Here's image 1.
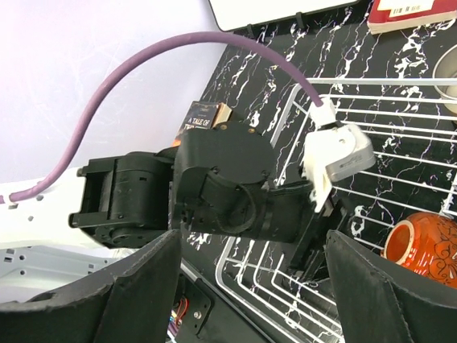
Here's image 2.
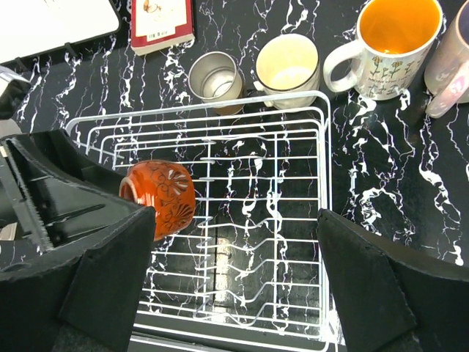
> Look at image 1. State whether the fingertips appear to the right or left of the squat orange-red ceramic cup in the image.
left
